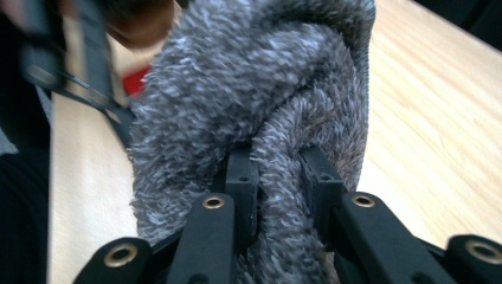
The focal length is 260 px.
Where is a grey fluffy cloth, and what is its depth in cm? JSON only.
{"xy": [257, 78], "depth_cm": 7.7}
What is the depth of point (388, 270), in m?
0.05
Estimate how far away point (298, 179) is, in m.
0.08
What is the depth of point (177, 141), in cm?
8.1
